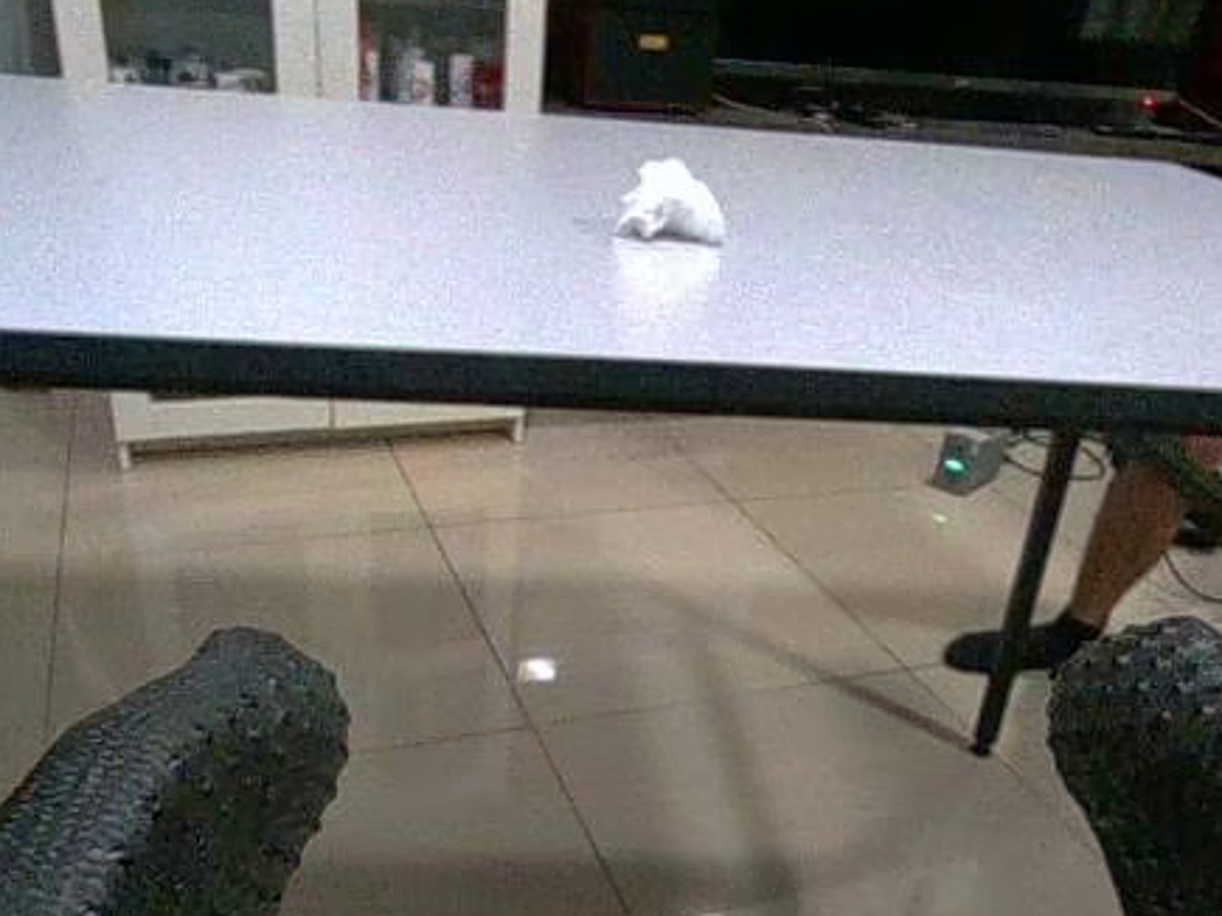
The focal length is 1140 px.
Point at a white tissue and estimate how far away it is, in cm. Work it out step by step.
Location: (669, 203)
Opposite edges: (625, 195), (717, 203)
Apparent size = sqrt((717 - 625)**2 + (203 - 195)**2) = 92 px
Actual size ~ 4.8 cm
Distance from the camera = focal length * actual size / apparent size = 1140 * 4.8 / 92 = 59.5 cm
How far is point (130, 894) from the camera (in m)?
0.07
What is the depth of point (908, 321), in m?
0.52
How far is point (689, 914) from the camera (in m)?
0.99
